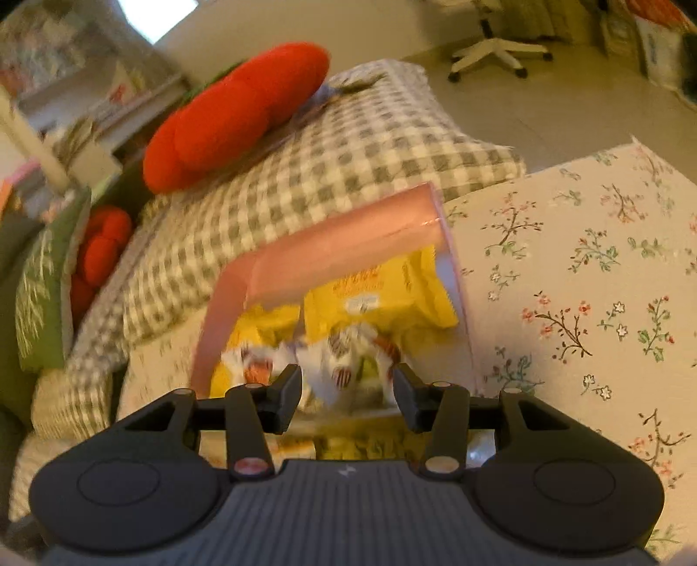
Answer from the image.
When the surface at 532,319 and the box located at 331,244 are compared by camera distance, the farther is the box located at 331,244.
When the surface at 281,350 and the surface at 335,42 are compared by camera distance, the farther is the surface at 335,42.
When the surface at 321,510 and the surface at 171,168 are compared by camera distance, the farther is the surface at 171,168.
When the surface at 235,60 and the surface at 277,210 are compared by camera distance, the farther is the surface at 235,60.
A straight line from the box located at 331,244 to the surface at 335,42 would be 72.4 inches long.
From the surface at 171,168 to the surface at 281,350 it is 13.7 inches.
